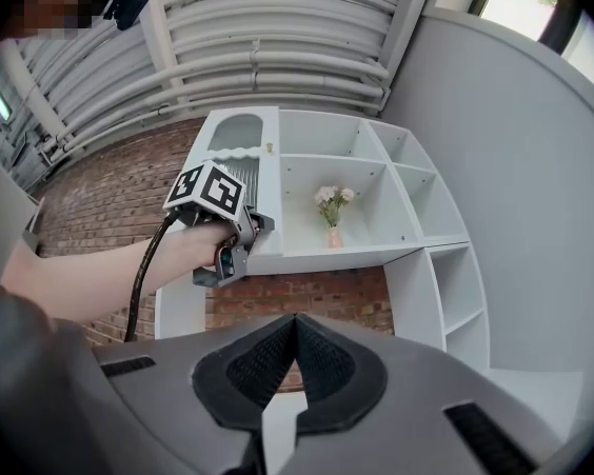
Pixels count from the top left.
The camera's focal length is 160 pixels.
| depth diff the spot at pixel (293, 139) - the spot at pixel (212, 196) | 517 mm |
| 3D dist the spot at pixel (246, 98) to the spot at pixel (212, 196) | 1310 mm |
| the spot at pixel (310, 238) camera range | 609 mm |
| extra camera distance the spot at pixel (246, 98) compared to the spot at pixel (374, 300) | 341 mm |
| est. distance the spot at pixel (310, 238) to the spot at pixel (298, 107) | 1210 mm |
| the spot at pixel (293, 139) distance from the spot at pixel (374, 300) | 823 mm |
| the spot at pixel (304, 183) z distance from camera | 578 mm |
